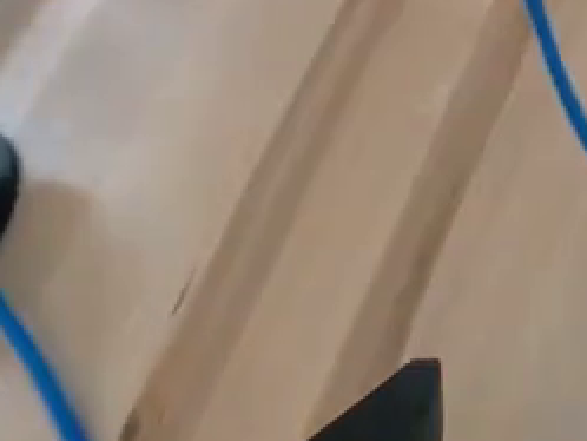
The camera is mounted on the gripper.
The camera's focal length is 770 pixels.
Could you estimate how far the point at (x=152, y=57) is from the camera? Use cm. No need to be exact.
Estimated at 25 cm.
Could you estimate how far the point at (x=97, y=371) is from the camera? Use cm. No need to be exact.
Estimated at 20 cm.
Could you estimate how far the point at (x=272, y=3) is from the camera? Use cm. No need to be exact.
Estimated at 24 cm.
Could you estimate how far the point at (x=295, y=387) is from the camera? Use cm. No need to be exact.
Estimated at 17 cm.
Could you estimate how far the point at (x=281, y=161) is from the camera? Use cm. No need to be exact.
Estimated at 21 cm.
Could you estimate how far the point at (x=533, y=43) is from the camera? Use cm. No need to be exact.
Estimated at 19 cm.
